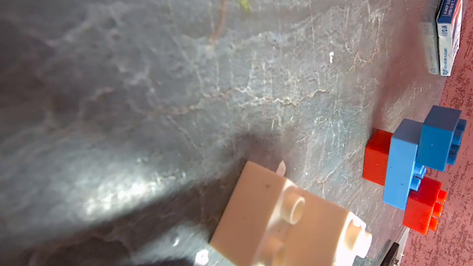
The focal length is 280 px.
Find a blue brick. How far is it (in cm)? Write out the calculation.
Pixel: (404, 171)
Edge pixels: (400, 209), (412, 120)
Size in the image = sqrt((412 - 400)^2 + (209 - 120)^2) = 90 px
Real size ≈ 7.0 cm
Depth = focal length * real size / size in the image = 280 * 7.0 / 90 = 21.8 cm
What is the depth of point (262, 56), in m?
0.097
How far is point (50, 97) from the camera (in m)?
0.052
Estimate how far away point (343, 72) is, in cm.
15.6
